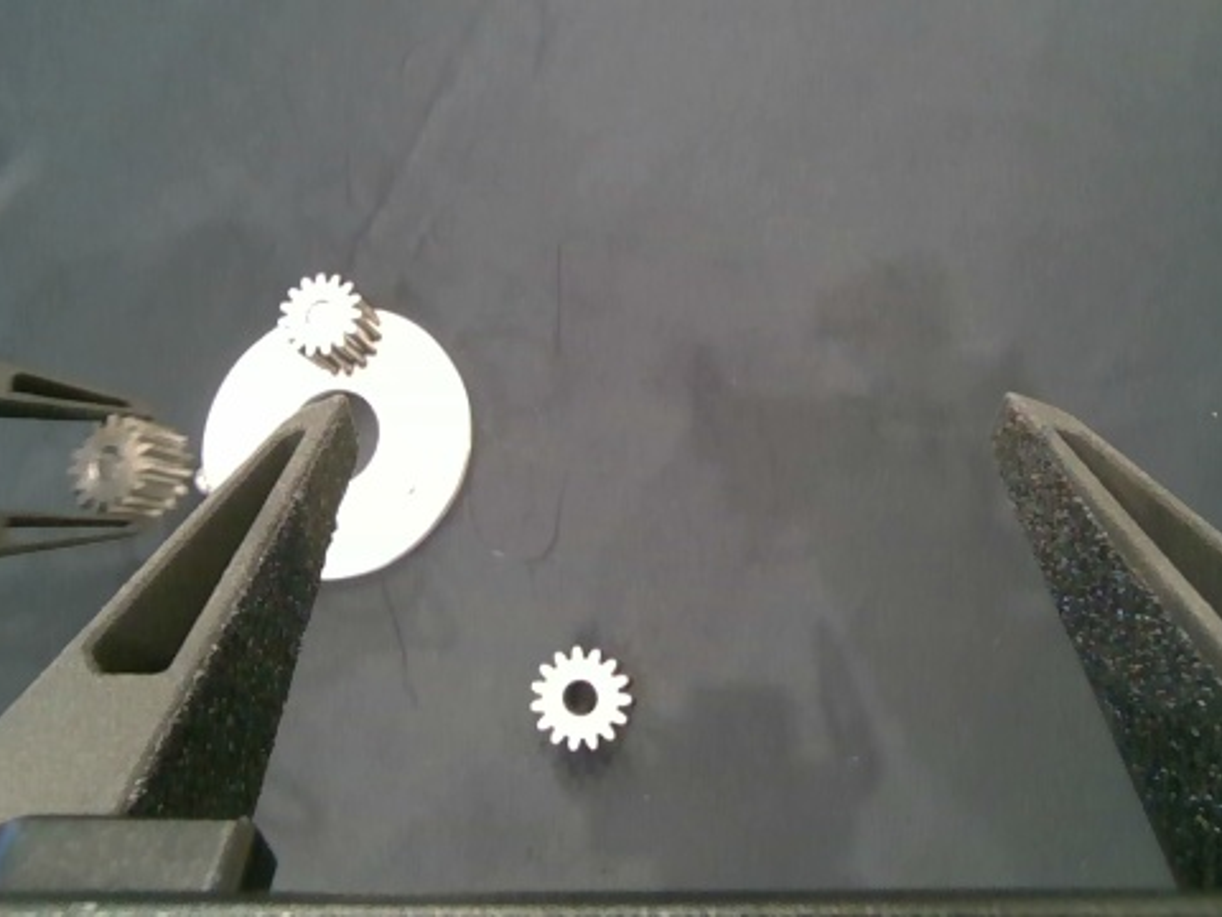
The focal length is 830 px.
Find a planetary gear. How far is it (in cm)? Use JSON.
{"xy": [131, 462], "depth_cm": 37.6}
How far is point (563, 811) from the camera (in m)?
0.358
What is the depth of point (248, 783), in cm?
8.7
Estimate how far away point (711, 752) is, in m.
0.356
